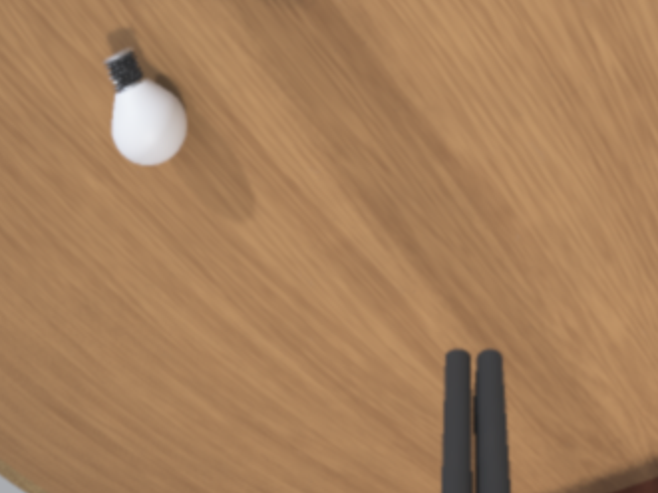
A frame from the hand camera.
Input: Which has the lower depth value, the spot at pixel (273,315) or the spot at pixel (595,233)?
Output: spot at pixel (595,233)
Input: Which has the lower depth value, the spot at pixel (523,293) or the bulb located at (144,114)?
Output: bulb located at (144,114)
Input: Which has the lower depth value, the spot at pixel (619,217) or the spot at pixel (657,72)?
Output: spot at pixel (657,72)
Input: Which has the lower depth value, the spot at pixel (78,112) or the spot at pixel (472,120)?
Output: spot at pixel (472,120)
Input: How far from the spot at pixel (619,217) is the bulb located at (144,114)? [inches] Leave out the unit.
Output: 10
